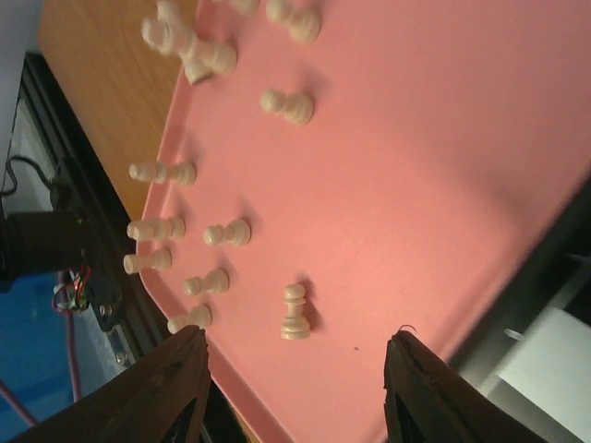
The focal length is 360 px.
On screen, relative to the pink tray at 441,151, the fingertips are lower.
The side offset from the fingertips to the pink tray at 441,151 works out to 5.7 cm to the right.
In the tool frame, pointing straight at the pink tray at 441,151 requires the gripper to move up.
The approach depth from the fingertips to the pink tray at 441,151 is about 7.4 cm.
